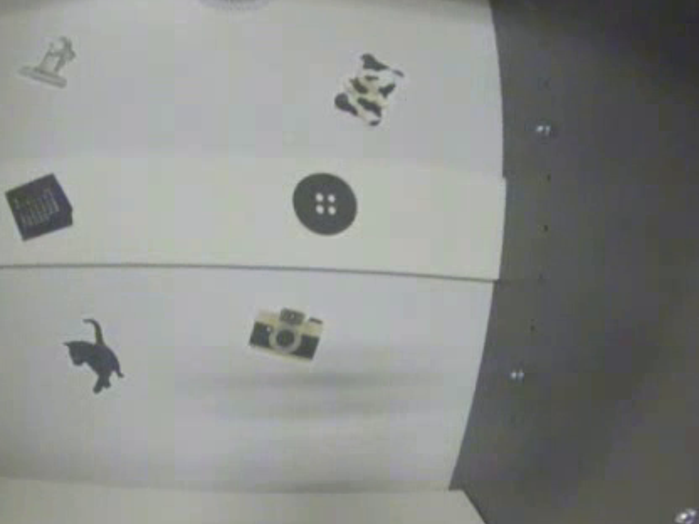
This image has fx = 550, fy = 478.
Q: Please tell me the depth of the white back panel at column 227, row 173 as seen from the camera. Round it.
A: 31 centimeters
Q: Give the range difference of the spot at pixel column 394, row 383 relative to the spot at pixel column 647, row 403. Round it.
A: 15 centimeters
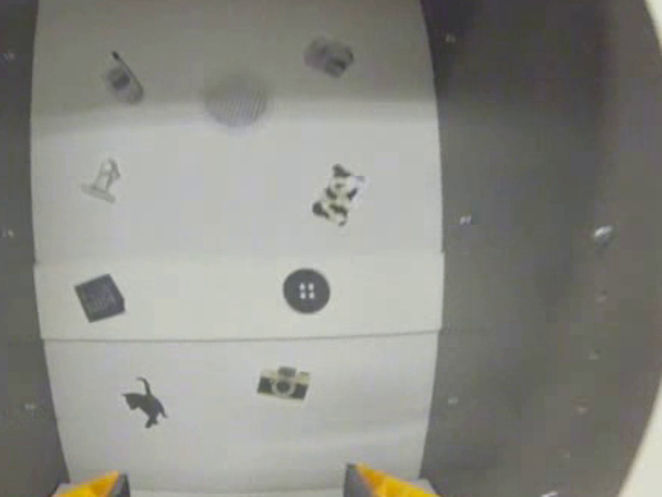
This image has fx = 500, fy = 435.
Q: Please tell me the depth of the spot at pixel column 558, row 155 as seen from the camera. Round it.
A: 24 centimeters
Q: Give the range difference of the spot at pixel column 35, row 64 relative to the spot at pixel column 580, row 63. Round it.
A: 14 centimeters
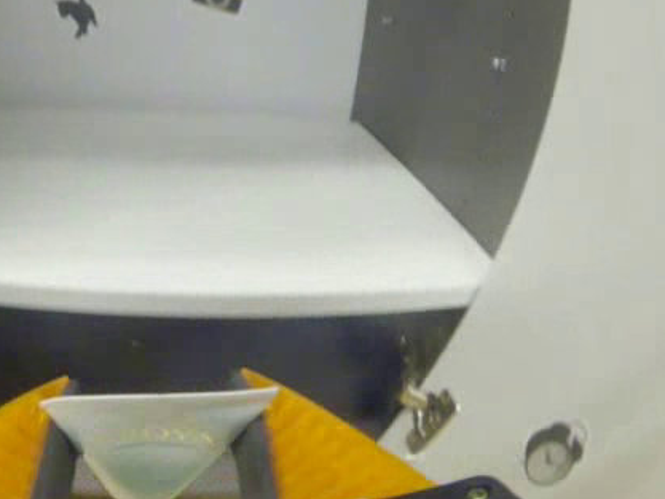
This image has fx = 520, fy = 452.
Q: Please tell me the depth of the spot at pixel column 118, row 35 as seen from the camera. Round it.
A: 37 centimeters
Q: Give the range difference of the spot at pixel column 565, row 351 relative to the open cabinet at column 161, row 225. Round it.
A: -6 centimeters
